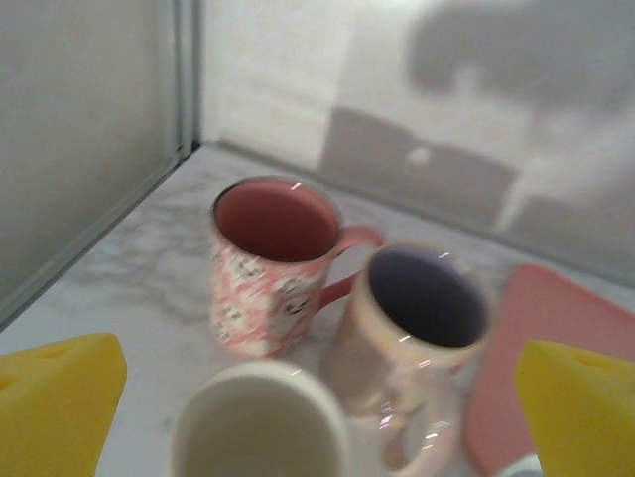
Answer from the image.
Input: In the direction the gripper is pointing, how far off is the pink patterned mug at 270,266 in cm? Just the number.
Output: 12.5
Input: In the direction the gripper is pointing, how far off is the white mug at 260,429 in cm? Just the number.
Output: 5.1
Input: How much should the hand move in the plane perpendicular to the gripper's axis to point right at the white mug at 260,429 in cm? Just the number. Count left and down as positive.
Output: (3.0, 10.5)
Input: Align with the pink patterned mug at 270,266: left or right?
Output: left
